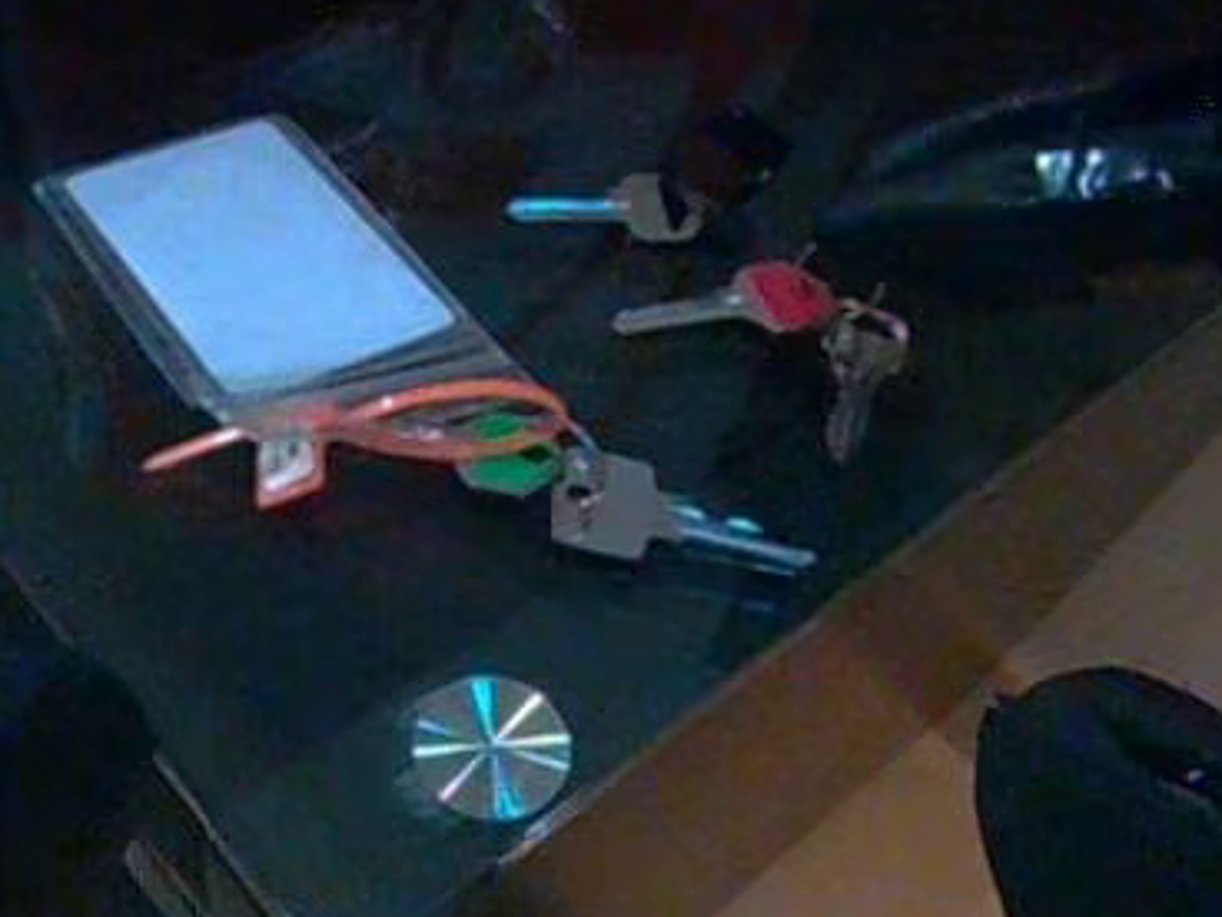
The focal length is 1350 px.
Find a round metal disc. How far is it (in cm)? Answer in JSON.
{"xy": [493, 742], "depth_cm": 26.1}
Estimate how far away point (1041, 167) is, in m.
0.24
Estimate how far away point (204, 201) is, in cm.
31.8
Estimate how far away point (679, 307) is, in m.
0.31
